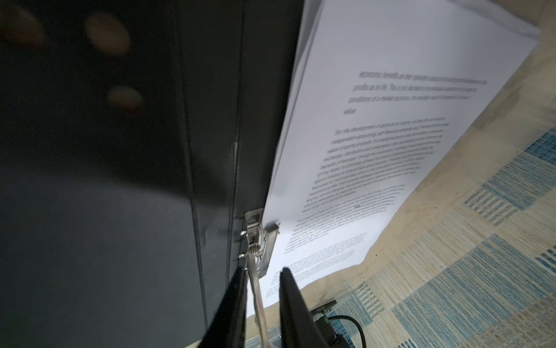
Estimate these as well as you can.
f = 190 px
Q1. Relative to the camera, is the spot at (254,277) farther off than the spot at (476,104)?
A1. no

Q2. If I'm looking through this camera, how far away is the spot at (469,18), in cm? Digits only.
A2. 9.7

Q3. So how far away from us is the spot at (105,183) in this picture, in cm? Digits only.
A3. 6.6

Q4. For this image, determine the depth of the spot at (208,157). Give it in cm. Digits only.
A4. 7.8

